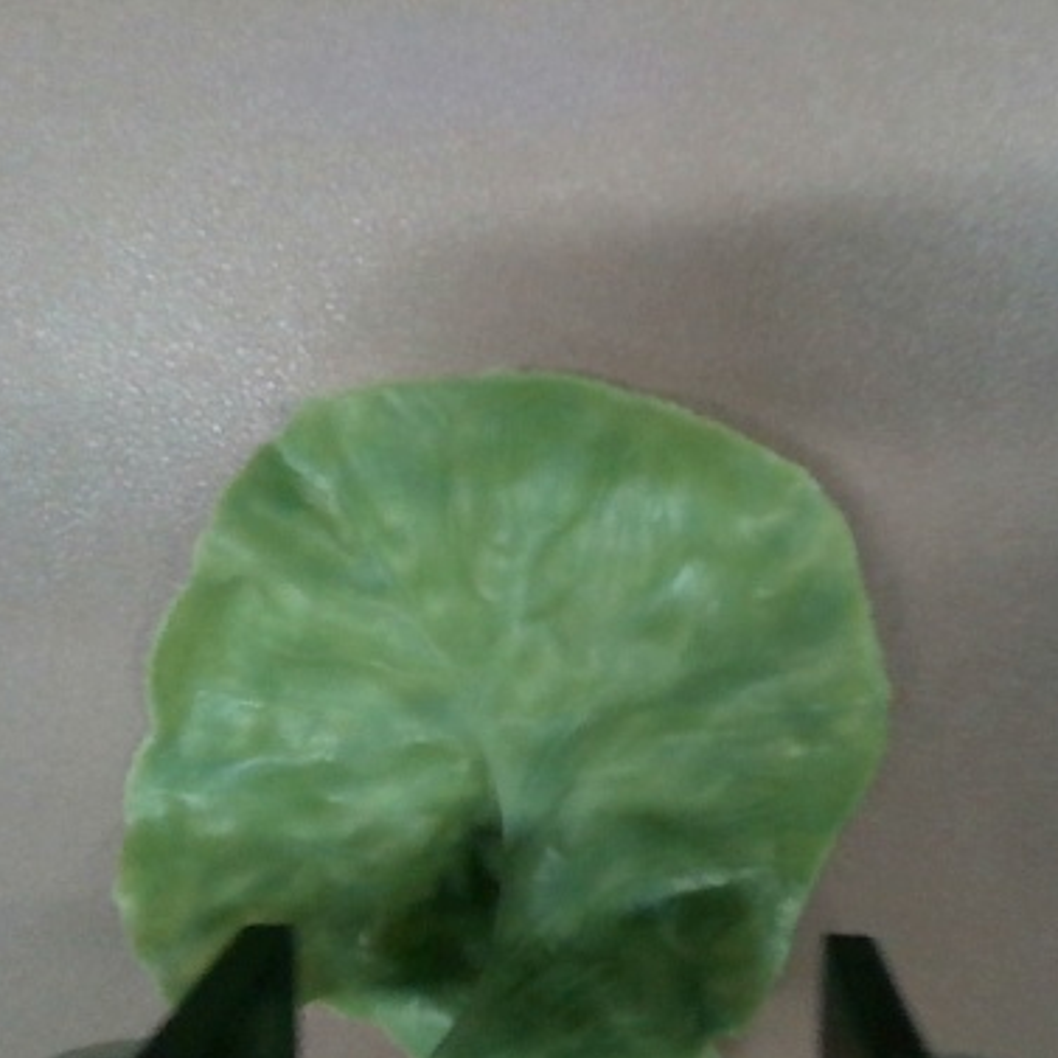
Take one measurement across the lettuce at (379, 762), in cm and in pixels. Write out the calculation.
Real span ≈ 10.0 cm
Endpoints: (152, 654), (783, 955)
Span in pixels = sqrt((783 - 152)^2 + (955 - 654)^2) = 699 px
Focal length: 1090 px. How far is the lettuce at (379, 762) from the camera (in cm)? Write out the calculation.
Distance from the camera = focal length * real span / span in pixels = 1090 * 10.0 / 699 = 15.6 cm
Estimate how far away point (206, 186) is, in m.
0.149
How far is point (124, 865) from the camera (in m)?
0.156
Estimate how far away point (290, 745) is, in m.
0.152
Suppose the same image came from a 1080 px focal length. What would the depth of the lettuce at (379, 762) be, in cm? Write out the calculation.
Distance from the camera = focal length * real span / span in pixels = 1080 * 10.0 / 699 = 15.5 cm
